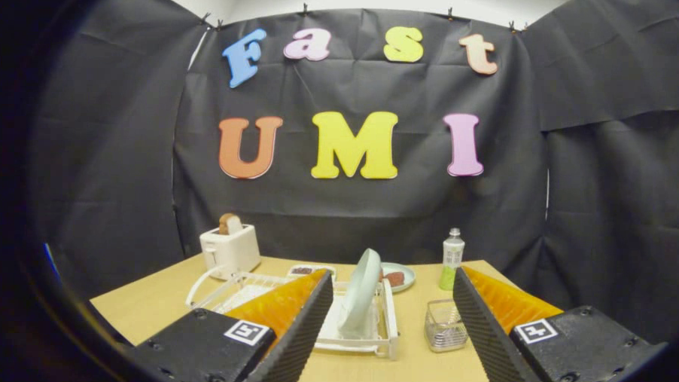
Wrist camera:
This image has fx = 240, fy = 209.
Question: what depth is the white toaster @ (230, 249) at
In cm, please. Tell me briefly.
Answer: Roughly 66.3 centimetres from the viewpoint.

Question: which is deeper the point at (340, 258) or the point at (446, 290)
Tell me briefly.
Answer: The point at (340, 258) is farther.

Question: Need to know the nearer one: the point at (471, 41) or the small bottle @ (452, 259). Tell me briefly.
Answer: Pretty sure it's the small bottle @ (452, 259).

